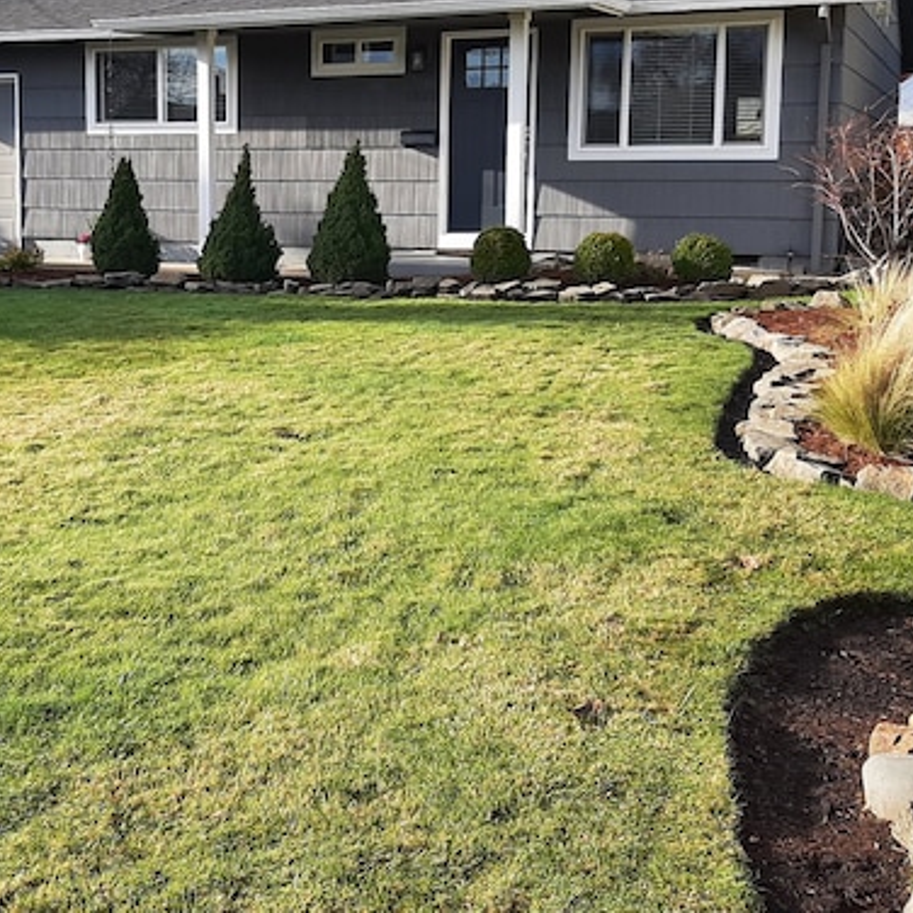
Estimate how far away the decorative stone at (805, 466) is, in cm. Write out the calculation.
Opposite edges: (774, 453), (835, 484)
Physical size: about 26.8 cm
Apparent size = sqrt((835 - 774)^2 + (484 - 453)^2) = 68 px
Focal length: about 1300 px
Depth = focal length * physical size / apparent size = 1300 * 26.8 / 68 = 512.4 cm
